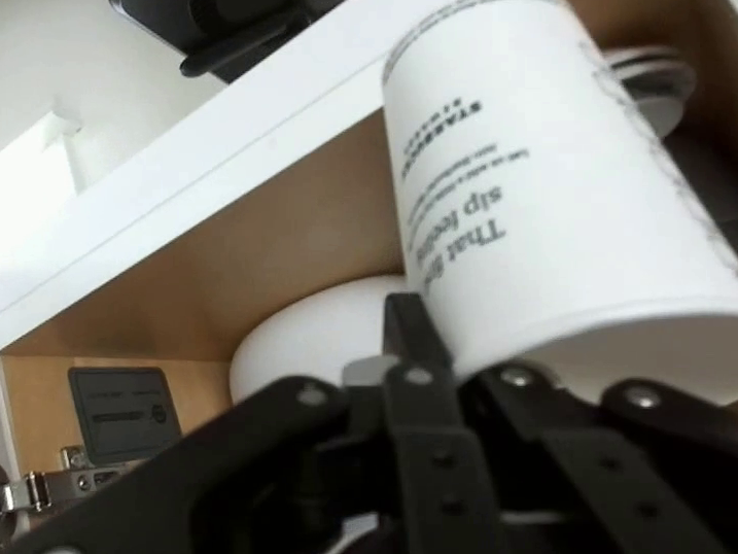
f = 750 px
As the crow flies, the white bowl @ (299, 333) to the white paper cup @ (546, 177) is 0.33m.
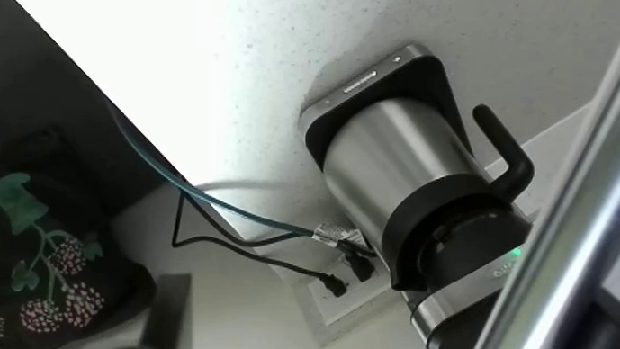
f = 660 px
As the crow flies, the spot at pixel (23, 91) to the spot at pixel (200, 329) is 0.47m.
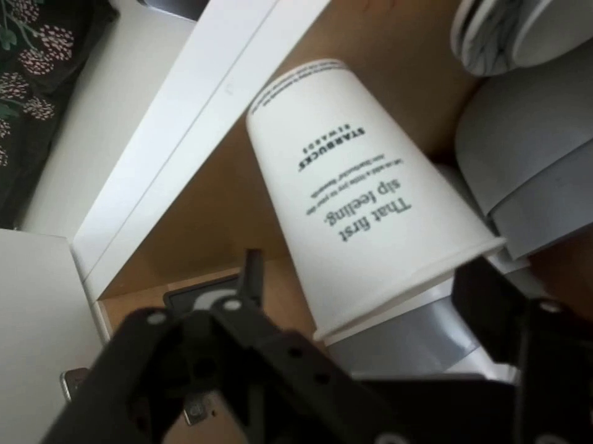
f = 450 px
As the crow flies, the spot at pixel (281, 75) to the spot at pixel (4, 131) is 1.14m.
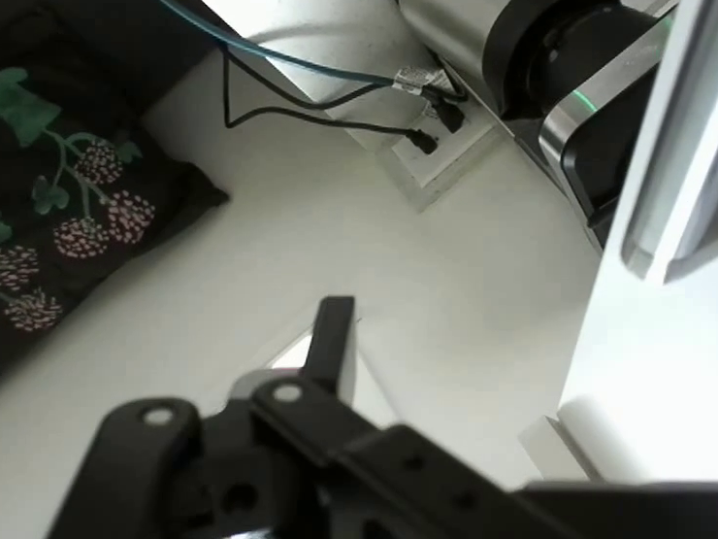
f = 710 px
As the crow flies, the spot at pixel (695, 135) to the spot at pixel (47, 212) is 0.96m.
